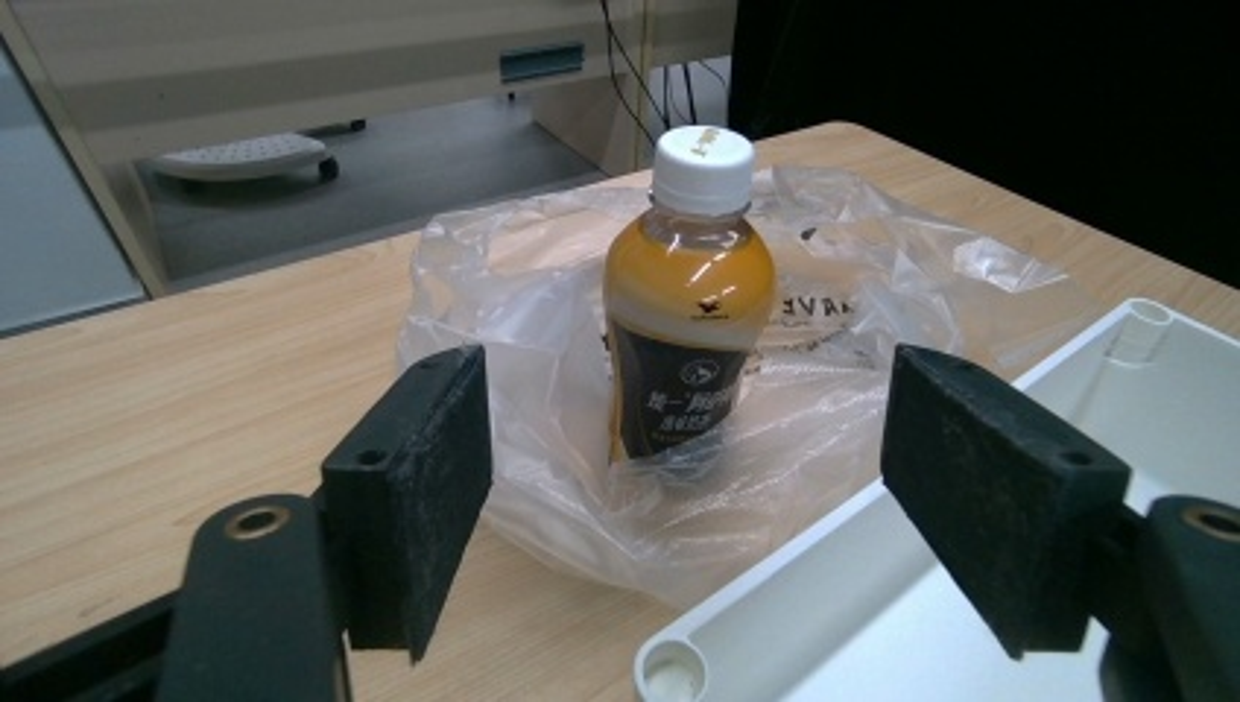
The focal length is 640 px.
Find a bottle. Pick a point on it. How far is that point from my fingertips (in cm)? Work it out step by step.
Where the fingertips would meet: pixel (674, 393), depth ≈ 11.4 cm
Bottle: pixel (691, 270), depth ≈ 19.4 cm
Ahead = object depth - fingertip depth = 19.4 - 11.4 = 8.0 cm
Right of the fingertips ≈ 1.2 cm
Down from the fingertips ≈ -3.2 cm
Straight-line distance = √(ahead² + right² + down²) = √(8.0² + 1.2² + (-3.2)²) = 8.7 cm
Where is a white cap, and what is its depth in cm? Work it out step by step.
Location: (703, 153)
Opposite edges: (653, 166), (749, 174)
Size in the image = √((749 - 653)² + (174 - 166)²) = 96 px
Real size ≈ 2.8 cm
Depth = focal length × real size / size in the image = 640 × 2.8 / 96 = 18.7 cm
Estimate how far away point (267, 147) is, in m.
1.677
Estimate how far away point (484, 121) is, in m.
2.131
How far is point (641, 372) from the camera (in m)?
0.219
